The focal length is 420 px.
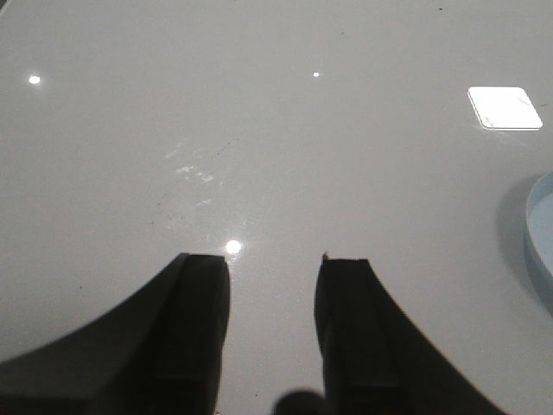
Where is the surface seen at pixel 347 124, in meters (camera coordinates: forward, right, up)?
(0.464, 0.077, 0.069)

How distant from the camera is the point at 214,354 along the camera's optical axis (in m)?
0.08

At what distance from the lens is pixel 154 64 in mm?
519

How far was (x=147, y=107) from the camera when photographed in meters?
0.47

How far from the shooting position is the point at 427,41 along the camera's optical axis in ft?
1.87

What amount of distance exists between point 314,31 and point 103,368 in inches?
22.45

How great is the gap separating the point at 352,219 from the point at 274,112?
0.522ft

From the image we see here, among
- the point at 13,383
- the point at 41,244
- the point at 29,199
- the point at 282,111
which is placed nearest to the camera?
the point at 13,383

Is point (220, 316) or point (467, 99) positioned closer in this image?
point (220, 316)

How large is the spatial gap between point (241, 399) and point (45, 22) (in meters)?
0.54

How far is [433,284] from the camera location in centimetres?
34.9

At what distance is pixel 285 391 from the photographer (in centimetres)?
29.5

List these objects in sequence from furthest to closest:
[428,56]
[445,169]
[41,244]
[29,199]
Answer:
[428,56] > [445,169] > [29,199] > [41,244]

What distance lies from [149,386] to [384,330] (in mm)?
46

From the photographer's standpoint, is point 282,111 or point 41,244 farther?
point 282,111

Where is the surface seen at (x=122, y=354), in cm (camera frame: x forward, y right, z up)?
(7.0, -2.6, -2.7)

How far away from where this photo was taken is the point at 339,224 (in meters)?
0.38

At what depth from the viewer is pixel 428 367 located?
0.08 m

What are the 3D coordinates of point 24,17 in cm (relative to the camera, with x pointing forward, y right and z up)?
(57.4, -34.0, 22.9)

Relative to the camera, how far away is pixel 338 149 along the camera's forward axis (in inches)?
17.34

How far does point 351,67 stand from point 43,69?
36.9cm

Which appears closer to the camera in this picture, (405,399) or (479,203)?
(405,399)

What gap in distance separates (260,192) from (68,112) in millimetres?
234
